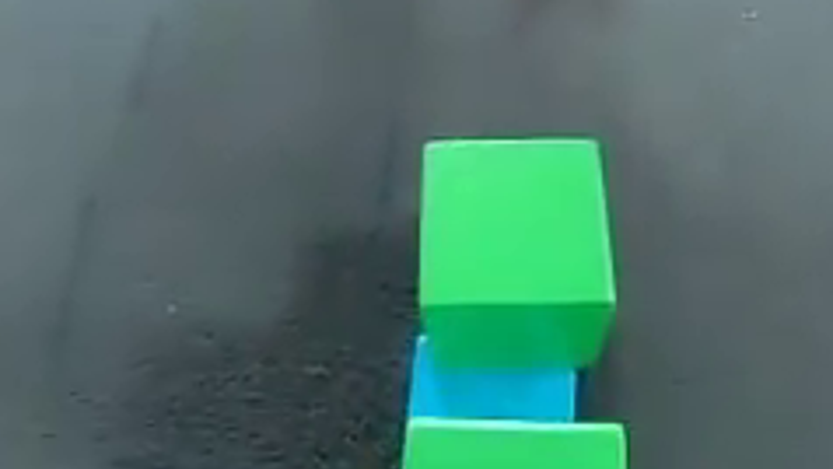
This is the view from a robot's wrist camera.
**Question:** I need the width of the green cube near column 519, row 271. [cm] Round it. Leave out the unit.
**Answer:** 3

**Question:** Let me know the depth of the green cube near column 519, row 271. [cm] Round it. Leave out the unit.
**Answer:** 11

